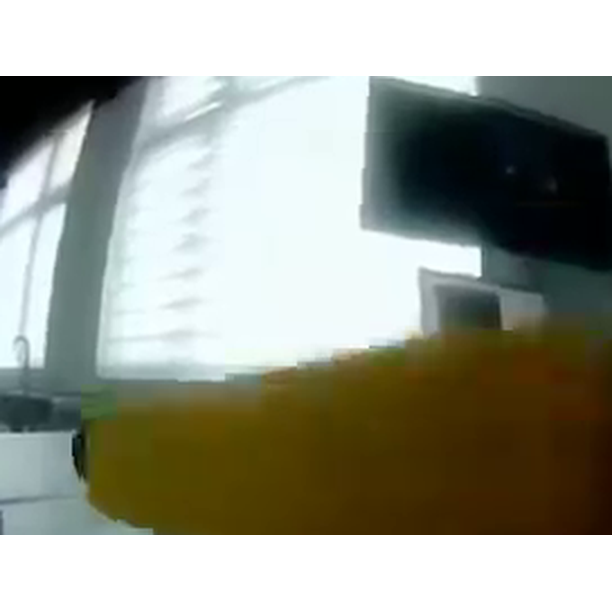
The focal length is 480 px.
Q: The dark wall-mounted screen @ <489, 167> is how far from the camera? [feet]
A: 3.2
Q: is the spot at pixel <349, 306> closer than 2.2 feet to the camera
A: Nope.
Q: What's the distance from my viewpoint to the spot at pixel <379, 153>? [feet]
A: 3.1
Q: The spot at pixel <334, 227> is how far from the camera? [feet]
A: 4.8
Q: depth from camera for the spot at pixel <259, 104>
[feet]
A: 5.9
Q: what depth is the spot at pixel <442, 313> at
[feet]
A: 3.2
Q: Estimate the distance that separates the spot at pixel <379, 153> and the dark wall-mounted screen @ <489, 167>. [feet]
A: 0.8
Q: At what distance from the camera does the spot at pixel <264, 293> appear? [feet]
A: 5.2
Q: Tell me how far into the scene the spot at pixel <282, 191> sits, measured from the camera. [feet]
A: 5.3
